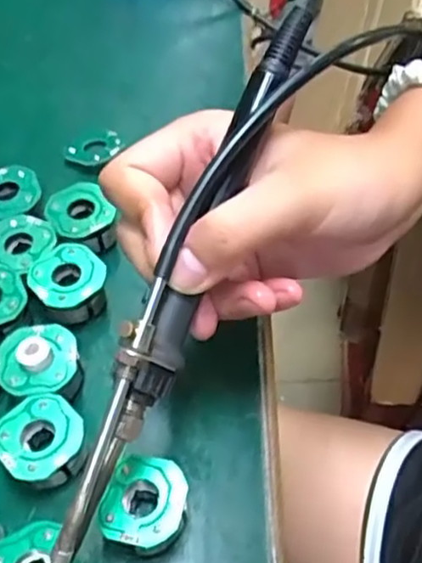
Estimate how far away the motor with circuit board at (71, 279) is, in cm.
29.0
